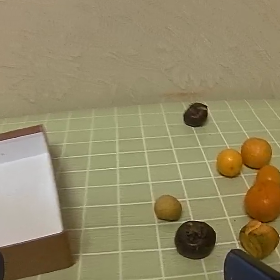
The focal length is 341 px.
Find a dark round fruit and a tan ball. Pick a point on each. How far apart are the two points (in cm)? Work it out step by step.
Dark round fruit: pixel (194, 239), depth ≈ 29.4 cm
Tan ball: pixel (167, 208), depth ≈ 33.5 cm
Difference in the image plane ≈ 3.1 cm
Depth difference = 33.5 - 29.4 = 4.1 cm
Straight-line distance = √(difference in the image plane² + depth difference²) = √(3.1² + 4.1²) = 5.1 cm
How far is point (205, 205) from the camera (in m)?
0.360
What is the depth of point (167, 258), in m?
0.305
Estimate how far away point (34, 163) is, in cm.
44.4
